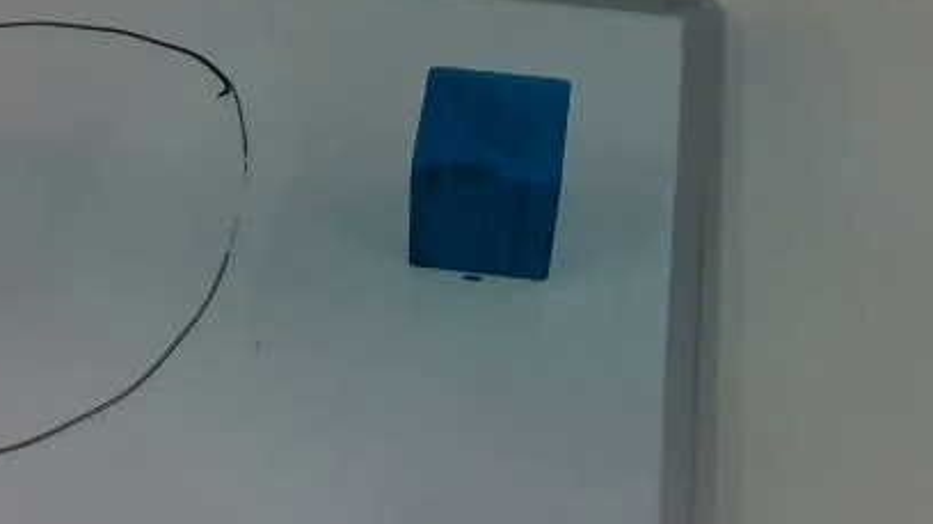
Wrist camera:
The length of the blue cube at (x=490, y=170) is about 7.1 centimeters.
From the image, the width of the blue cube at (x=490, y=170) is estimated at 4.8 centimeters.
